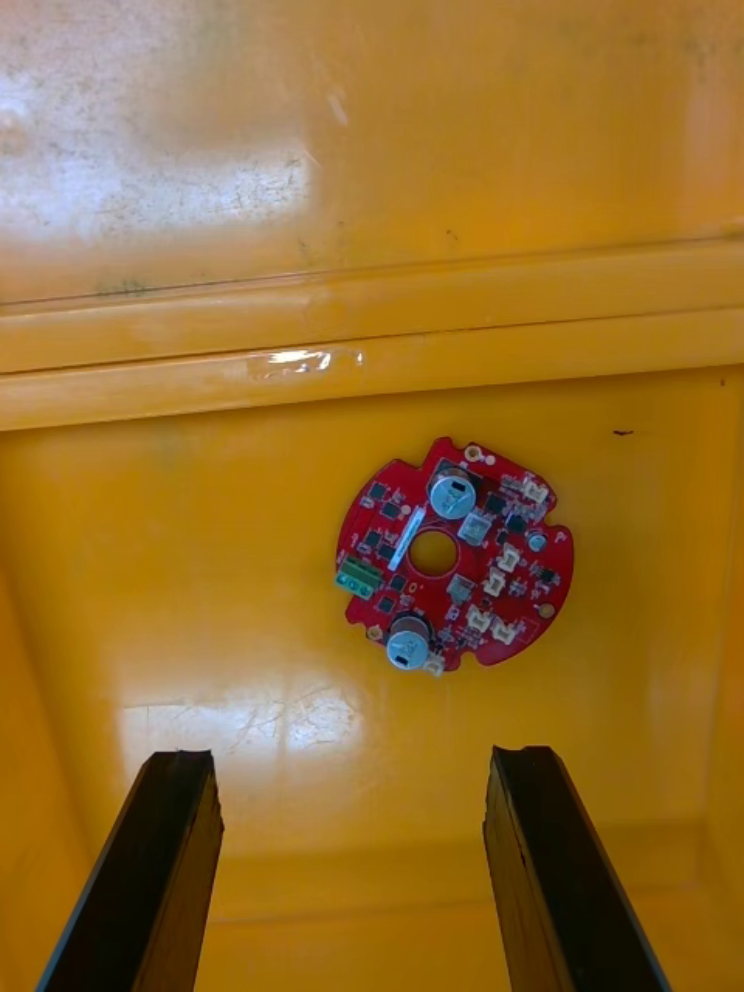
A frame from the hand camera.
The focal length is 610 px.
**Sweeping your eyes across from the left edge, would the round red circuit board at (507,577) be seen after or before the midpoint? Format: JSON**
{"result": "after"}

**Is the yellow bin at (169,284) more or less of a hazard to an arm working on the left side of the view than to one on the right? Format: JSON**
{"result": "more"}

